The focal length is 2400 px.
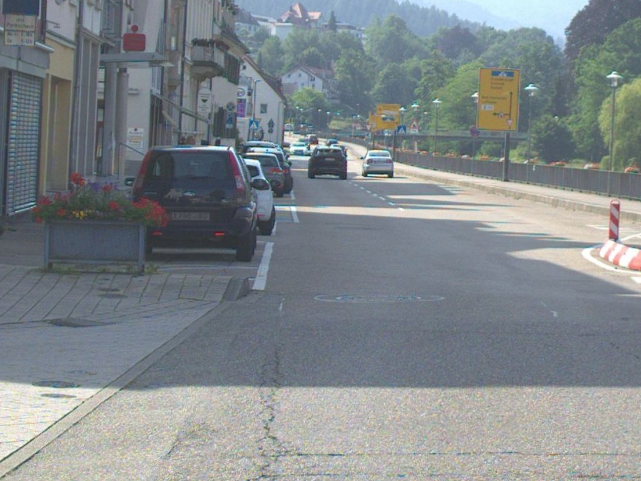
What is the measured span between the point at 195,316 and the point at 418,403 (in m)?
6.32

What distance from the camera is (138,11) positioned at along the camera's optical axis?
63.2m

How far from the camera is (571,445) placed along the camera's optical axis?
11.5 m

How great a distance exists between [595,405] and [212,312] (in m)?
7.00

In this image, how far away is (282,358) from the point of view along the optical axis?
51.4ft

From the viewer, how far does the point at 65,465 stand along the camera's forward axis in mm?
10910

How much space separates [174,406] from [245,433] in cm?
126

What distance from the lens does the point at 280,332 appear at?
58.3ft

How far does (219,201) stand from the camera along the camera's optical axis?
1225 inches

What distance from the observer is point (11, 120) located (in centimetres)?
3458

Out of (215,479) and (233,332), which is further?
(233,332)

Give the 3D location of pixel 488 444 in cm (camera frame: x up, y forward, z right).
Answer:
(-97, 1143, 80)

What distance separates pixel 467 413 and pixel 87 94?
37302 millimetres

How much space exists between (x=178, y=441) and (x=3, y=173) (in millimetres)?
22524

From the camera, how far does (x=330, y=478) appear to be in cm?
1049

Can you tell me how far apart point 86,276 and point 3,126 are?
1188 cm

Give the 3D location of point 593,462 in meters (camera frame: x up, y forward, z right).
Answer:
(-1.00, 10.86, 1.23)

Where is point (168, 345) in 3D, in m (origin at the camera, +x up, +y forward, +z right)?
(-0.73, 16.83, -1.07)

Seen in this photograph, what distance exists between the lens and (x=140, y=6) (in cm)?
6480
